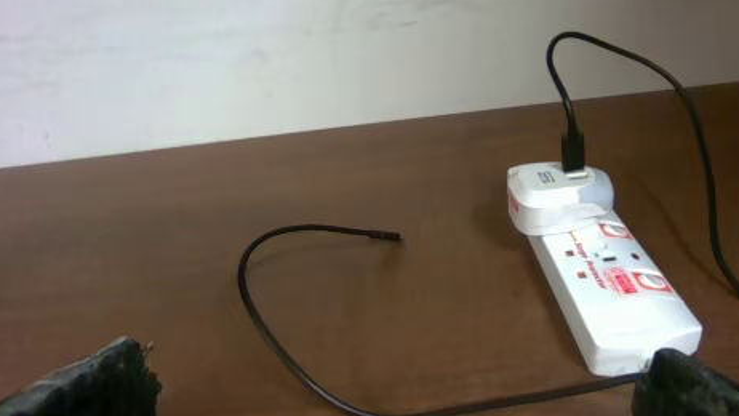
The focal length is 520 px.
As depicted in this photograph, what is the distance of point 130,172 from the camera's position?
59.4 centimetres

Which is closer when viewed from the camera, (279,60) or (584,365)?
(584,365)

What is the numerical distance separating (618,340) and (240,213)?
335 millimetres

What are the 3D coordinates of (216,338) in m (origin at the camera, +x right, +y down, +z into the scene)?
(-0.101, 0.086, 0.356)

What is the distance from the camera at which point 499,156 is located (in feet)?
1.706

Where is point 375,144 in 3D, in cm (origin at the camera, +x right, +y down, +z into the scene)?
(0.7, -7.1, 57.6)

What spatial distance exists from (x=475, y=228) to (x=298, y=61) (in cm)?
29.7

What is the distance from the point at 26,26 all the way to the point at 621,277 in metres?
0.622

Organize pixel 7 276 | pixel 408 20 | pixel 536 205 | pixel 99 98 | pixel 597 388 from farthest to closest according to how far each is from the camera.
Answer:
1. pixel 99 98
2. pixel 408 20
3. pixel 7 276
4. pixel 536 205
5. pixel 597 388

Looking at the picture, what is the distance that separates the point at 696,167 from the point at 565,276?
0.237 metres

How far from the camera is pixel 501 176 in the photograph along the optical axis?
19.11 inches

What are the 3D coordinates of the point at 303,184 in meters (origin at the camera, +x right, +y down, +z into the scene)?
(-0.065, -0.024, 0.520)

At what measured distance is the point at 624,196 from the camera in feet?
1.428

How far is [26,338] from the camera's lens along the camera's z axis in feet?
1.247

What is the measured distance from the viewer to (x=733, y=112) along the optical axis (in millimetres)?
545

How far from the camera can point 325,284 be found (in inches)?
15.24

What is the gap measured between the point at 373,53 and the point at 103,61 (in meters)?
0.299

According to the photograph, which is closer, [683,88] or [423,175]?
[423,175]

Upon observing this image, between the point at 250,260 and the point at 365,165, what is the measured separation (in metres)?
0.169

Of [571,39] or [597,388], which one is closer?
[597,388]

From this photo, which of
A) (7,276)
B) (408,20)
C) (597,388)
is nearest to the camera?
(597,388)

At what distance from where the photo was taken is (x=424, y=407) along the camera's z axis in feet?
0.950

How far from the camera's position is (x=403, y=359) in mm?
319
